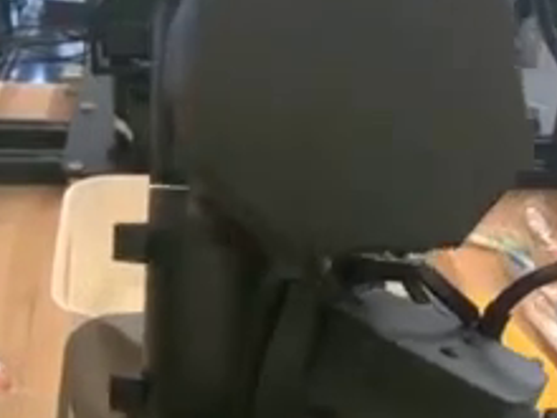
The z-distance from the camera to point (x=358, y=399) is 21.5 centimetres.
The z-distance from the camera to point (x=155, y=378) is 22.0 centimetres.
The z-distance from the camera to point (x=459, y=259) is 62.8 centimetres.
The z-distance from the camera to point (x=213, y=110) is 14.9 centimetres.
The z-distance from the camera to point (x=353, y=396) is 21.5 centimetres.
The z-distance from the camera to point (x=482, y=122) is 15.1 centimetres.
